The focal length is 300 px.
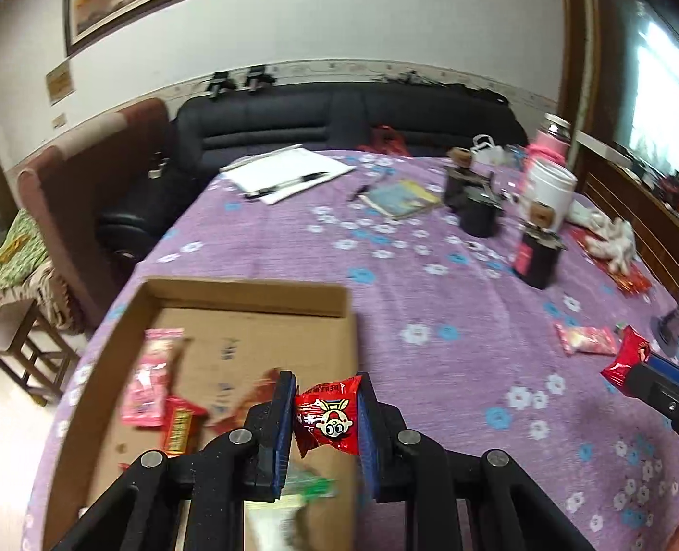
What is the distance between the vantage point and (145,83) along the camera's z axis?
3.952ft

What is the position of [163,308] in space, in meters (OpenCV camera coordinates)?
(-0.182, 0.031, 0.266)

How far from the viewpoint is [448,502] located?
0.049m

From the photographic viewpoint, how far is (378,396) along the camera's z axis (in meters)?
0.209

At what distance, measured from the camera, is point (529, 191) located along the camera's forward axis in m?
0.391

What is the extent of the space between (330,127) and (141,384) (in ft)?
4.299

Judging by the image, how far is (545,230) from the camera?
290 mm

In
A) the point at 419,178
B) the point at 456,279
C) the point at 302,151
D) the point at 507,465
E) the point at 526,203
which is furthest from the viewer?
the point at 302,151

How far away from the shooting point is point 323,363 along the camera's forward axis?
9.02 inches

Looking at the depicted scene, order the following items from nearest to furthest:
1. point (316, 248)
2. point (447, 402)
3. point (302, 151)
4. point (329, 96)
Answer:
point (447, 402) → point (316, 248) → point (302, 151) → point (329, 96)

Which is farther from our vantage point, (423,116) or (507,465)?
(423,116)

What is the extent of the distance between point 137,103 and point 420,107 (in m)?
1.466

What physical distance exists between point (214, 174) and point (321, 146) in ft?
1.736

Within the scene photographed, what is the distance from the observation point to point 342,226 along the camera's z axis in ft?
1.265

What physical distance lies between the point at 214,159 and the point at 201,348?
130.5 centimetres

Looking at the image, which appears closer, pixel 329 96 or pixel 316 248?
pixel 316 248

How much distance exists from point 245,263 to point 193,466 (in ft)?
0.893

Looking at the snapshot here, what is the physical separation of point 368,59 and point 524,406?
1.624 m

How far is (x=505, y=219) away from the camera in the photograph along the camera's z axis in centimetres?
41.7

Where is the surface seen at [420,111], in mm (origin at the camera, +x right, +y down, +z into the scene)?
(394, -790, 1221)

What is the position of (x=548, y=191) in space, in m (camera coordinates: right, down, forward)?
(0.325, -0.138, 0.363)

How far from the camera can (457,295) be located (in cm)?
28.9

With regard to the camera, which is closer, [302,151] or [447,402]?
[447,402]
